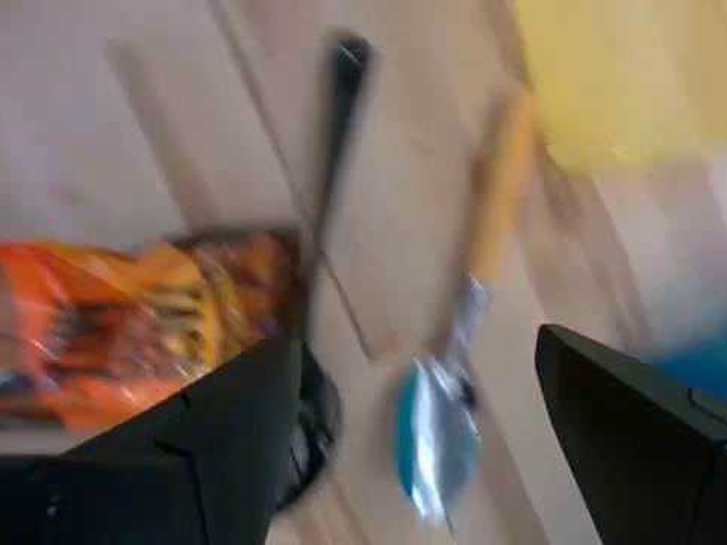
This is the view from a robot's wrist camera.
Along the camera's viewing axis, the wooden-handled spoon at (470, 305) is 221 millimeters out.
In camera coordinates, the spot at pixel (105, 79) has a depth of 188 millimeters.
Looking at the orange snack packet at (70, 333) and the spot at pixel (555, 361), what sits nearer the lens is the spot at pixel (555, 361).
